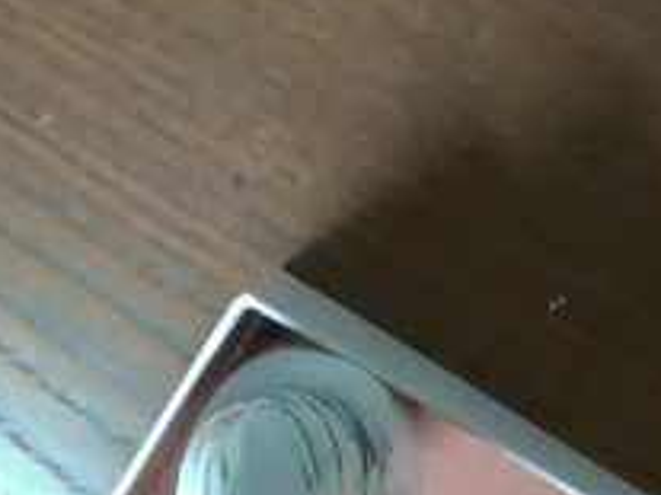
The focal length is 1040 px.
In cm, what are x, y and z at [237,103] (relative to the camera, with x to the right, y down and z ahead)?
(-2.4, -3.7, 27.2)

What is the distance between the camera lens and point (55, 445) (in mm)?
276

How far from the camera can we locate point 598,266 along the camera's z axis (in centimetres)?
27.1

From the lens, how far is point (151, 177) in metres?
0.274

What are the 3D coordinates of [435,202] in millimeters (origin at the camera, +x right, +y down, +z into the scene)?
(27, -11, 272)

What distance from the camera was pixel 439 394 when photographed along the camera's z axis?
23.6 cm

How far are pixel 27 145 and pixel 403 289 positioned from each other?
10.7 cm

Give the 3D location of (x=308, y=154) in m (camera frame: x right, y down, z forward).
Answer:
(-0.006, -0.024, 0.272)

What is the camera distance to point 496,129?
271 mm

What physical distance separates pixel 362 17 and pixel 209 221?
6.6 centimetres

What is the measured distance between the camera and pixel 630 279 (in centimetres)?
27.1

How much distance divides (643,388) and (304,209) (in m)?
0.100

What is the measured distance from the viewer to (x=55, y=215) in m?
0.275

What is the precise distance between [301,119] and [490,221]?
0.182 ft

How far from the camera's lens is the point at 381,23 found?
27.1 centimetres

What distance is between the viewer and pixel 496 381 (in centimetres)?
27.3

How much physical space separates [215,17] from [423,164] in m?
0.066
